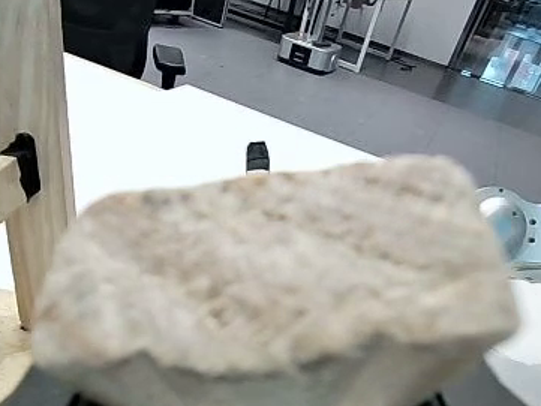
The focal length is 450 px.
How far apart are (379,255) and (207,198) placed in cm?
2.3

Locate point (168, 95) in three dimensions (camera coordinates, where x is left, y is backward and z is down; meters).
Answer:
(0.173, -0.801, -0.178)

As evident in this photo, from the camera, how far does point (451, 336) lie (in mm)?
47

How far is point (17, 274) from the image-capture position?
0.250 m

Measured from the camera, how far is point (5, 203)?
0.205 metres

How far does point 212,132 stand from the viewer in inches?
27.85

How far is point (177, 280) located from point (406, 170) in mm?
31

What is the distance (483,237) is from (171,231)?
37 millimetres

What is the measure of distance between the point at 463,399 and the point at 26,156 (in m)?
0.218

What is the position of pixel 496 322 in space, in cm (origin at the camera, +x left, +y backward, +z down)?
(-2.4, -4.8, 1.3)

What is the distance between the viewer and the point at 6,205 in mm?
207

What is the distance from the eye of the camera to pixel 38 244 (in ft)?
0.785

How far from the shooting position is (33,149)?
22.1 centimetres

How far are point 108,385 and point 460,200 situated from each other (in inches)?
1.94

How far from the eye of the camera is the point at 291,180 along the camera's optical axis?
0.059 m

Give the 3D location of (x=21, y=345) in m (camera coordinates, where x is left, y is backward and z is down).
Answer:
(0.154, -0.267, 0.088)

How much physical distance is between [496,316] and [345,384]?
0.062ft

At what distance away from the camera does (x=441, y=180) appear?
56 millimetres
